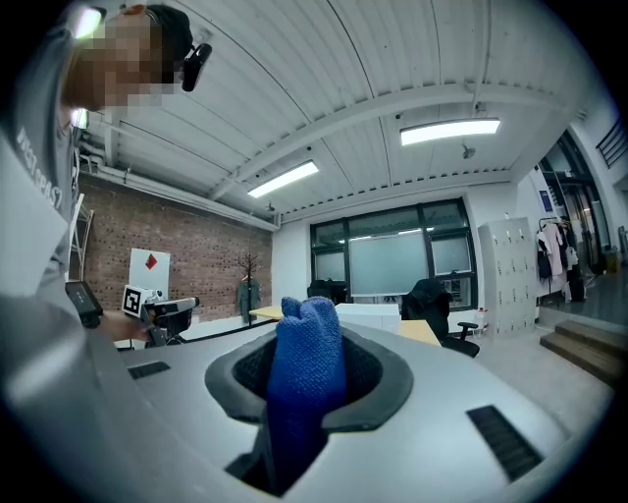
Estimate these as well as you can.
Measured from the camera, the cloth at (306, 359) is 0.07 m away.
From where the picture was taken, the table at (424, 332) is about 0.92 m away.
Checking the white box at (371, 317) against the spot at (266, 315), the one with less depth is the white box at (371, 317).
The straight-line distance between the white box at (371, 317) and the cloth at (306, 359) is 0.87 m.
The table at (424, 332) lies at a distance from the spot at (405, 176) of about 2.62 m.
